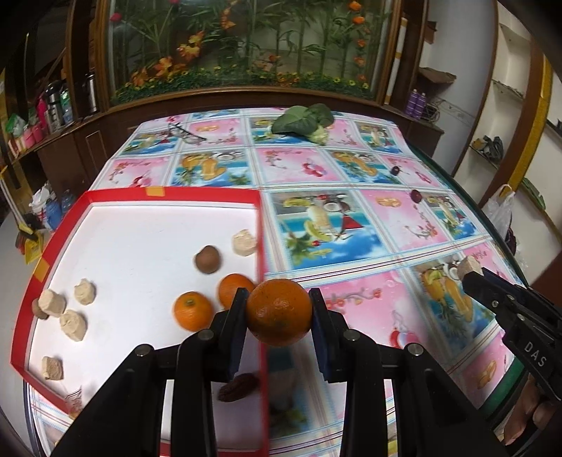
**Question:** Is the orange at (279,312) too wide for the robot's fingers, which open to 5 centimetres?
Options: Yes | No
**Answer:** No

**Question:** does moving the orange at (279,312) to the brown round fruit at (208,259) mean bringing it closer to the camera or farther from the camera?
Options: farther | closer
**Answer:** farther

